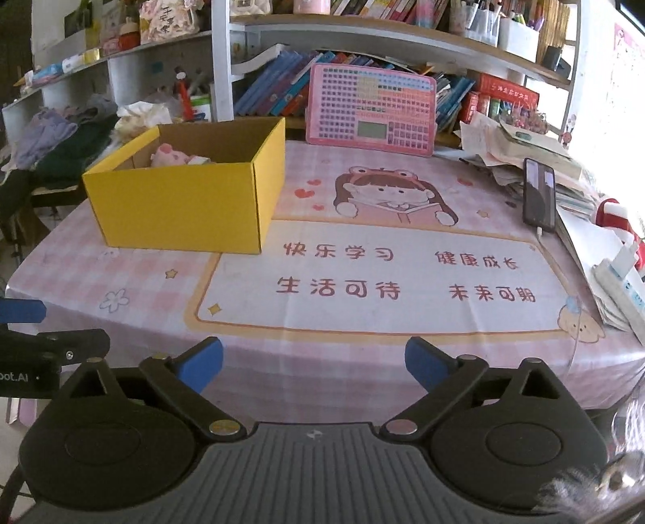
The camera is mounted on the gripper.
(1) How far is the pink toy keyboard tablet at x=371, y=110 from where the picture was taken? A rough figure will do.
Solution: Roughly 66 centimeters.
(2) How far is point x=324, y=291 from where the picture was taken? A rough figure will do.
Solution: Roughly 33 centimeters.
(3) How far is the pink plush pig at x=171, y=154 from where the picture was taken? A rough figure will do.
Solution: Roughly 44 centimeters.
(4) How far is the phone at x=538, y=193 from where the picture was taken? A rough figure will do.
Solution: Roughly 46 centimeters.
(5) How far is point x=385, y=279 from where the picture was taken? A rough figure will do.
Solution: Roughly 34 centimeters.
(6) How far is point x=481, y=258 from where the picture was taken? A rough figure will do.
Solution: Roughly 38 centimeters.
